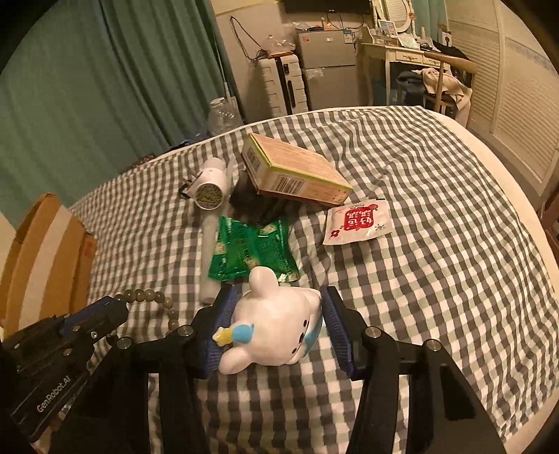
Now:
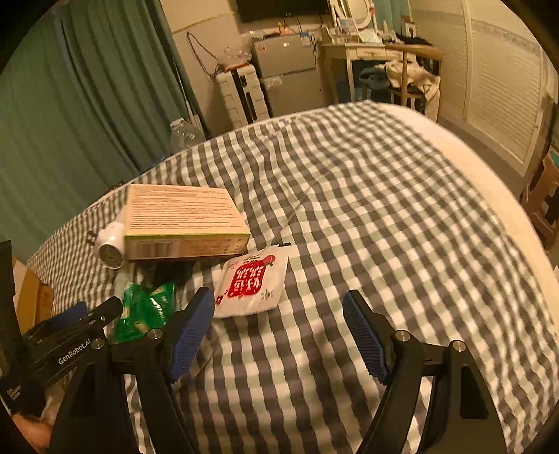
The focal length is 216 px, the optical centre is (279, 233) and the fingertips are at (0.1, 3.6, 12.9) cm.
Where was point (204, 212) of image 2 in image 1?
[318, 166]
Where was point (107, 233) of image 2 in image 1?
[207, 174]
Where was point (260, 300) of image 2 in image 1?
[375, 230]
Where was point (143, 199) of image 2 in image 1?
[269, 145]
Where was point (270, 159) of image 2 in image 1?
[353, 139]
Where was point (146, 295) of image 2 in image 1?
[256, 232]
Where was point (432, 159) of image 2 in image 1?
[469, 160]
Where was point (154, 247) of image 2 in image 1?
[288, 183]
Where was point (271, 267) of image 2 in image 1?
[376, 211]
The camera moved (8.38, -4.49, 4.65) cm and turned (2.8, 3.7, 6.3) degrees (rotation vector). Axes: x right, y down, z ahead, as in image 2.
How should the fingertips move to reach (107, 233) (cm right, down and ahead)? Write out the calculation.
Same point in image 1: (207, 174)
Lens distortion: too large to triangulate
Depth ≈ 17.2 cm
Right of the camera ≈ -18.0 cm
Down from the camera ≈ -0.1 cm
Offset = (right, down, depth) - fingertips = (-18.0, -0.1, 17.2) - (0.1, 3.6, 12.9) = (-18.1, -3.7, 4.3) cm
Between the fingers? no
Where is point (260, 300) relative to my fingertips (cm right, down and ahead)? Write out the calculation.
Same point in image 1: (375, 230)
Lens distortion: too large to triangulate
Depth ≈ 13.2 cm
Right of the camera = (x - centre x) * depth / focal length = (260 - 279) * 13.2 / 216 = -1.2 cm
Down from the camera = (y - centre y) * depth / focal length = (300 - 233) * 13.2 / 216 = 4.1 cm
Offset = (right, down, depth) - fingertips = (-1.2, 4.1, 13.2) - (0.1, 3.6, 12.9) = (-1.3, 0.5, 0.3) cm
Between the fingers? yes
